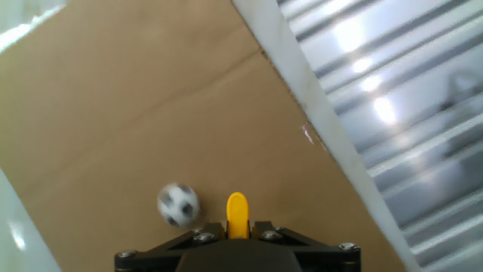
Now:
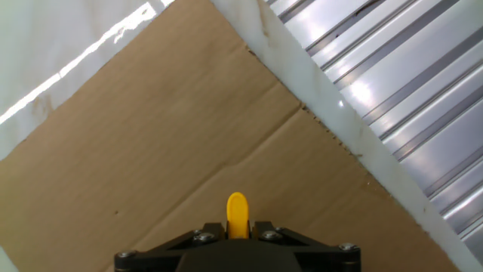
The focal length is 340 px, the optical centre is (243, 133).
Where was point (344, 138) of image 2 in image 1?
[293, 86]
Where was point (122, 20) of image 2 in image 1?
out of view
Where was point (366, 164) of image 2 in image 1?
[309, 114]
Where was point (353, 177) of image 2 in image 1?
[294, 122]
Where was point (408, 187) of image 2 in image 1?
[340, 138]
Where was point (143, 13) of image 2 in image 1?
out of view
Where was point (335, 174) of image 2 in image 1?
[279, 116]
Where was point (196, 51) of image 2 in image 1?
out of view
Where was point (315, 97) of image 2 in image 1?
[275, 45]
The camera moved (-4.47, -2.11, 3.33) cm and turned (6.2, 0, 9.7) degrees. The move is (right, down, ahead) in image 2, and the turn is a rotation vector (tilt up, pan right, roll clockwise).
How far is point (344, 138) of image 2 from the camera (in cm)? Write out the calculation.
Same point in image 1: (293, 86)
Lens distortion: small
Corrected for the turn = (293, 86) rotated by (-6.2, 0, -9.7) degrees = (287, 115)
Shift in x = 287 - 344 = -57 px
Pixels from centre = 287 - 243 = 44 px
Depth = (focal length * move right - pixels from centre * move ahead) / shift = (340 * (-4.47) - 44 * 3.33) / (-57) = (-1519.8 - 146.52) / (-57) = -1666.32 / (-57) = 29.2 cm
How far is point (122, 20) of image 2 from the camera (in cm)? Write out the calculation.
Same point in image 1: out of view, so can't triangulate
Depth by eye: about 31.8 cm
